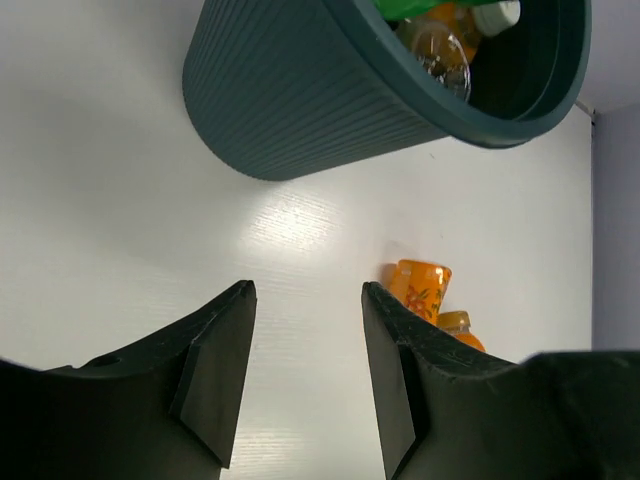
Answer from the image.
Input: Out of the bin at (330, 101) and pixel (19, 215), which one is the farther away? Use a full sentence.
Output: From the camera's viewpoint, the farther of the bin at (330, 101) and pixel (19, 215) is pixel (19, 215).
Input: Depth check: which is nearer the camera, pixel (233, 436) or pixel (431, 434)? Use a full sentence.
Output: In the comparison between pixel (233, 436) and pixel (431, 434), the closer to the camera is pixel (431, 434).
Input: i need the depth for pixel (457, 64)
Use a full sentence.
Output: The z-distance from the camera to pixel (457, 64) is 0.244 meters.
